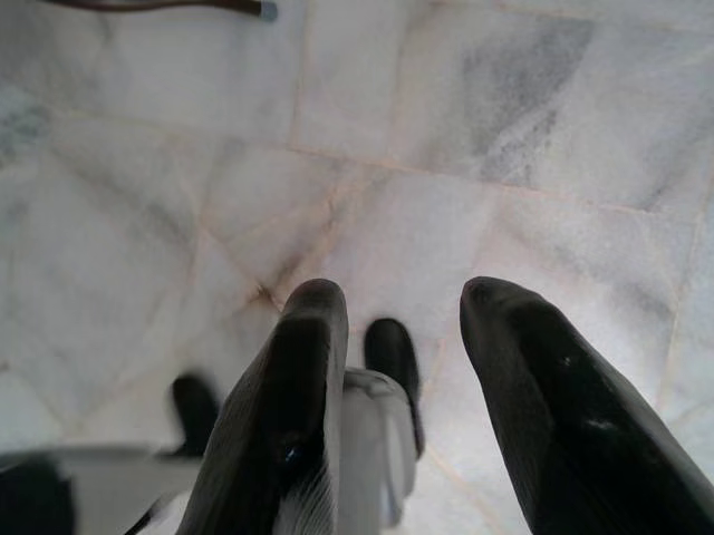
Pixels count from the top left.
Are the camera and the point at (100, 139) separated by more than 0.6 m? Yes.
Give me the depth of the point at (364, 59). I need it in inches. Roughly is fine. 26
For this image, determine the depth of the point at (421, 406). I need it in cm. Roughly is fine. 63
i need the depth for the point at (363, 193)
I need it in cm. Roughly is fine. 65
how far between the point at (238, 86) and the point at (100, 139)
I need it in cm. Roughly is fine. 27
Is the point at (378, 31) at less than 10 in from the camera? No.
